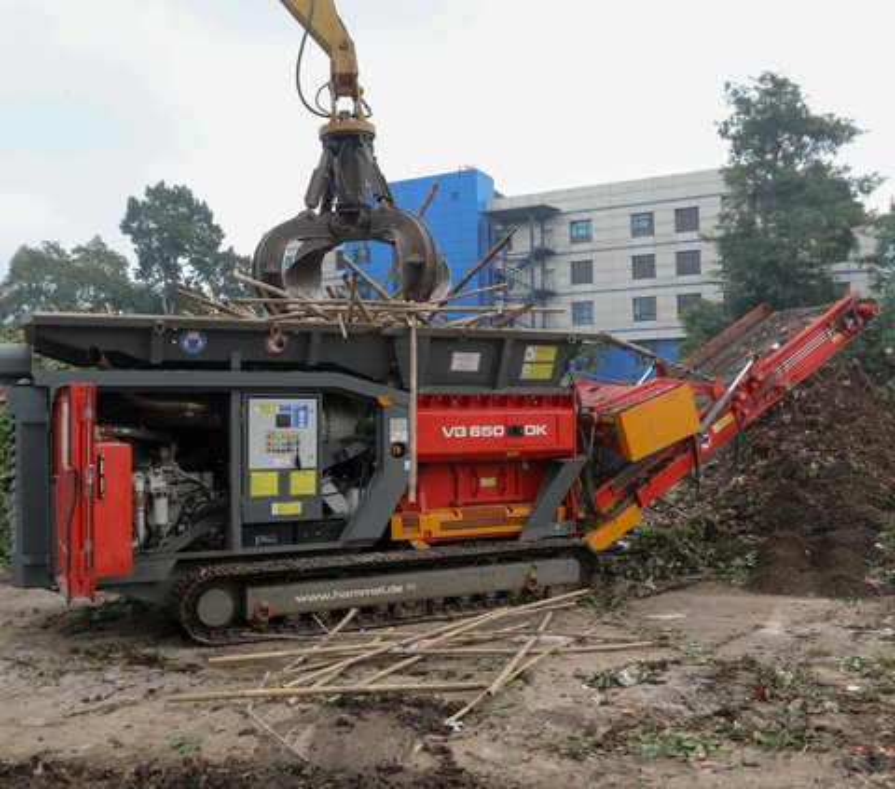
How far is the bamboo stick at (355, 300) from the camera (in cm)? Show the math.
Edge pixels: (345, 272), (364, 321)
Actual size ≈ 39.3 cm
Size in the image = √((364 - 345)² + (321 - 272)²) = 53 px
Focal length ≈ 970 px
Depth = focal length × actual size / size in the image = 970 × 39.3 / 53 = 719.3 cm
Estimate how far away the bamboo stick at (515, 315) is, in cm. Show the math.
Edge pixels: (493, 322), (531, 310)
Actual size ≈ 33.1 cm
Size in the image = √((531 - 493)² + (322 - 310)²) = 40 px
Depth = focal length × actual size / size in the image = 970 × 33.1 / 40 = 802.7 cm
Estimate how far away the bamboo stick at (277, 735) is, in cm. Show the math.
Edge pixels: (245, 708), (307, 763)
Actual size ≈ 40.4 cm
Size in the image = √((307 - 245)² + (763 - 708)²) = 83 px
Depth = focal length × actual size / size in the image = 970 × 40.4 / 83 = 472.1 cm
